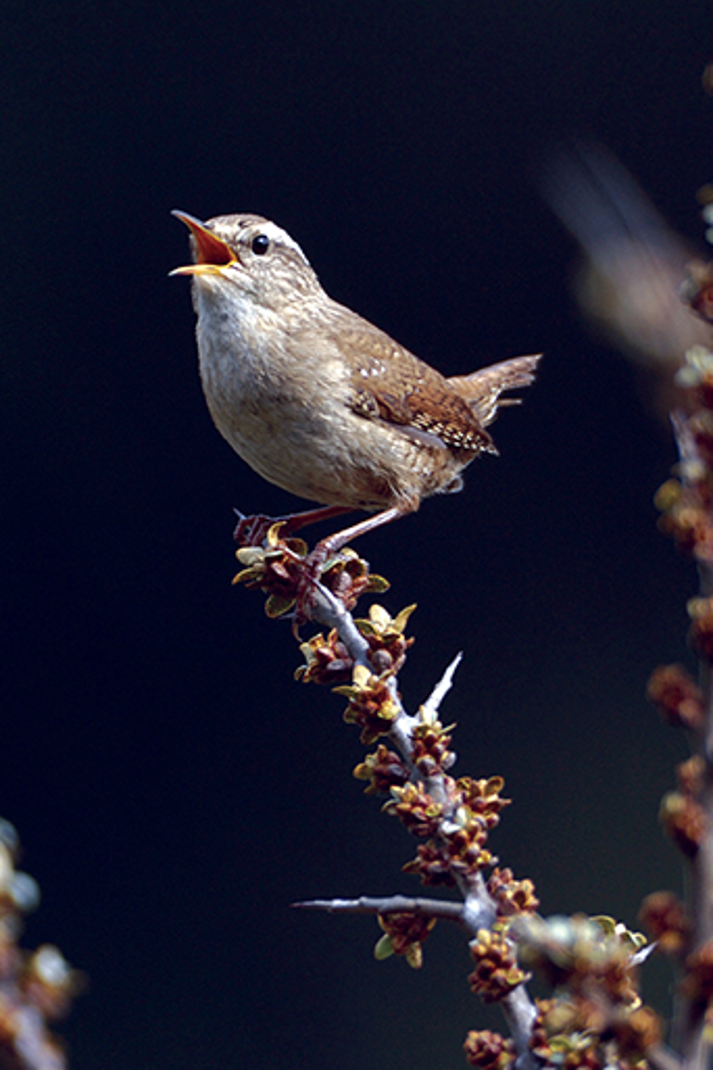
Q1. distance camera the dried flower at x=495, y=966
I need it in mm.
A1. 382 mm

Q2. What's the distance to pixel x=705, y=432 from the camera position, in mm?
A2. 304 mm

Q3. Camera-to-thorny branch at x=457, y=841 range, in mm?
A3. 406 mm

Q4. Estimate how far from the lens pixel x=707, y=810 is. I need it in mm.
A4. 309 mm

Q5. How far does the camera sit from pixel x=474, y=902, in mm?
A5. 404 mm

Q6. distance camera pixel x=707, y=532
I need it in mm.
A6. 303 mm

